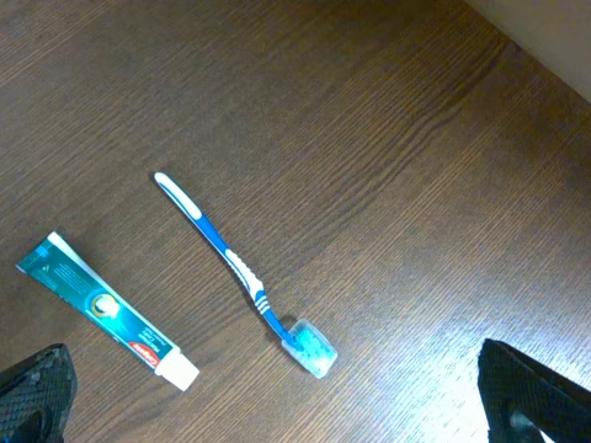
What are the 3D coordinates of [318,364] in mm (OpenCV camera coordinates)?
(15, 97, 271)

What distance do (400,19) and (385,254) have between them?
0.22m

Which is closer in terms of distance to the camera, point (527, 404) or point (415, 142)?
point (527, 404)

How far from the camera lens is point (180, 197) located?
0.947 ft

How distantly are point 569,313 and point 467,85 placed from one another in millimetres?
203

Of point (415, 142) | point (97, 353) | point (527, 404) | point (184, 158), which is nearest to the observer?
point (527, 404)

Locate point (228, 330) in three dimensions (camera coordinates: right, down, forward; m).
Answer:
(-0.048, 0.077, 0.281)

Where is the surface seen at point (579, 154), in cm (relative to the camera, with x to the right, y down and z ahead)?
(24.1, -5.7, 35.8)

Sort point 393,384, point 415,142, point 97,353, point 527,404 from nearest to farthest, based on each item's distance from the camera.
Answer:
point 527,404 → point 97,353 → point 393,384 → point 415,142

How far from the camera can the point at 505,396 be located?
88 millimetres

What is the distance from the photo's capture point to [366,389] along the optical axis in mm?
284

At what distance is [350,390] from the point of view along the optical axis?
0.28 metres

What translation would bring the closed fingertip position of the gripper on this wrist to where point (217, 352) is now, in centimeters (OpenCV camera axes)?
(-4.7, 5.7, 18.1)

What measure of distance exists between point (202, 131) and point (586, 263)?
12.71 inches

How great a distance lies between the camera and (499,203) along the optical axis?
1.100 ft

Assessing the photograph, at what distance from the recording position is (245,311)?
0.937 ft

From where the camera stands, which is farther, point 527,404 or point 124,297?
point 124,297

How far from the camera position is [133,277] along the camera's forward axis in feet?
0.92

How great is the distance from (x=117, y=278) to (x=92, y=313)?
3.1 cm

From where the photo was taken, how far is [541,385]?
7.7 cm

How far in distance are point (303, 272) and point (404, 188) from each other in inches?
4.22

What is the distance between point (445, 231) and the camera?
32.2cm

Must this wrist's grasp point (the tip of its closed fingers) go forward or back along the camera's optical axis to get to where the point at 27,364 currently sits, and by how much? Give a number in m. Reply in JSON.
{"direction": "back", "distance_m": 0.018}

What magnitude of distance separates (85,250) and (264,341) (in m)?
0.15

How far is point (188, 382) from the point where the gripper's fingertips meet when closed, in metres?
0.19

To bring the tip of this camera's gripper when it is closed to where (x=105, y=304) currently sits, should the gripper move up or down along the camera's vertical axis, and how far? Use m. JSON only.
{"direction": "down", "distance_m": 0.021}

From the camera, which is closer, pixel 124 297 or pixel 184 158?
pixel 124 297
